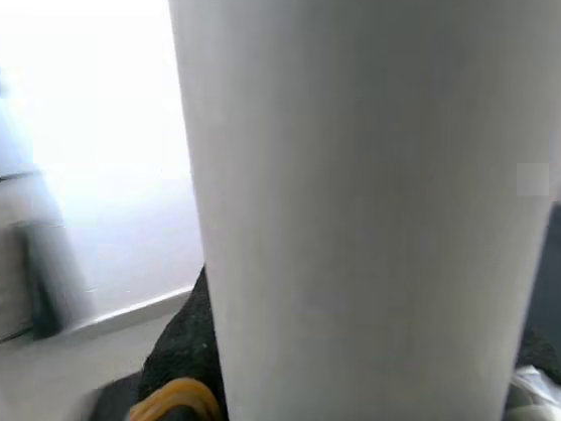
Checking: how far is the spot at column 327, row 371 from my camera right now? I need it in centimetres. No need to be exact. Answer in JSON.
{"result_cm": 5}
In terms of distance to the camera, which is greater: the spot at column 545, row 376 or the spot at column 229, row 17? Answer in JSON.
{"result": "spot at column 545, row 376"}
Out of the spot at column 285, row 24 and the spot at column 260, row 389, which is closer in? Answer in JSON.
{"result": "spot at column 285, row 24"}
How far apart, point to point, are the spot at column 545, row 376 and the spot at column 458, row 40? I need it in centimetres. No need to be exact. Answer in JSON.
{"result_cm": 6}
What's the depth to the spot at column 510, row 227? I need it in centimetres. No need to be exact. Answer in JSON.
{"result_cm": 5}
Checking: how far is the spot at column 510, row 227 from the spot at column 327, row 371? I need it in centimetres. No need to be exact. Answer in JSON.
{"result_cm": 3}
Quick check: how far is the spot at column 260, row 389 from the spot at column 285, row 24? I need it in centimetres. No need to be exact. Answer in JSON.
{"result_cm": 5}
